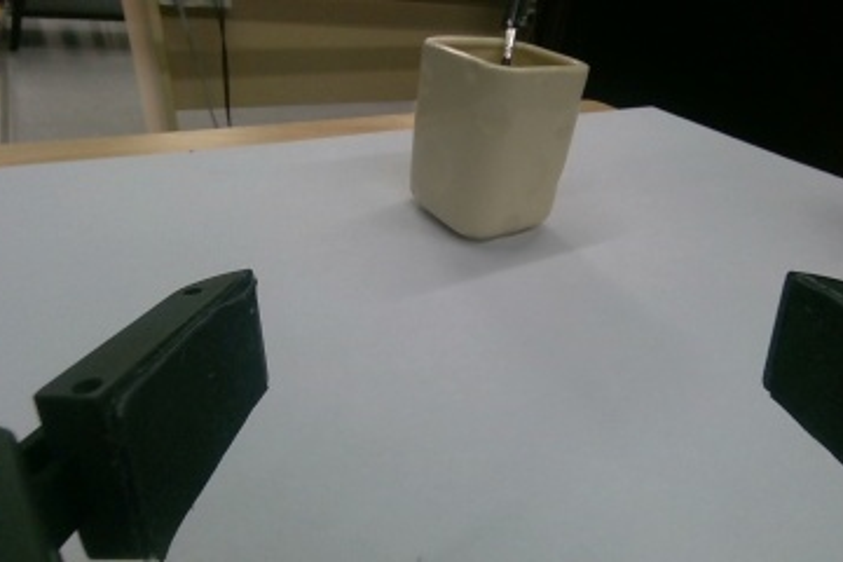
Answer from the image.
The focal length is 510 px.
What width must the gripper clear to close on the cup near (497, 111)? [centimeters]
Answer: I'd put it at 9.7 cm.
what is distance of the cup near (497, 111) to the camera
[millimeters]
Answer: It's about 275 mm away.
